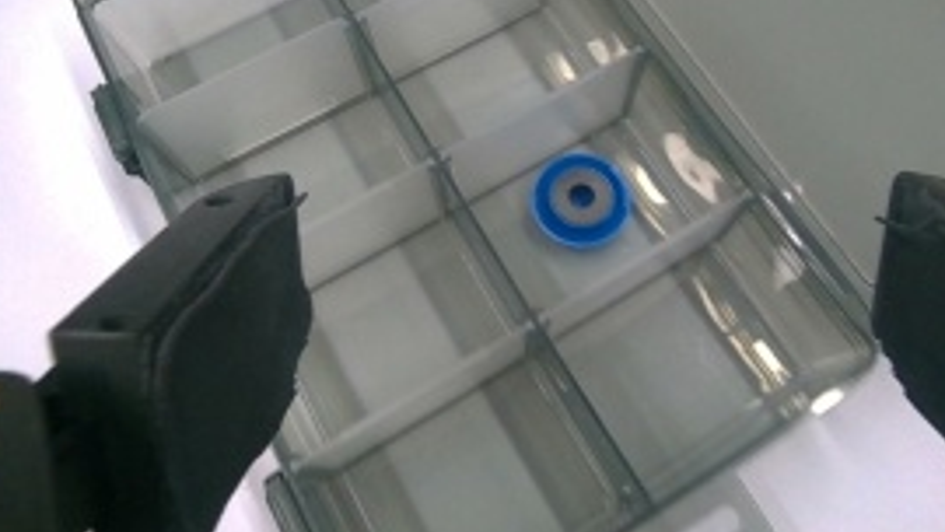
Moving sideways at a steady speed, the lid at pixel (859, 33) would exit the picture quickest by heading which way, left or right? Right.
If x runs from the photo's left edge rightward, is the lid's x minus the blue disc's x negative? No.
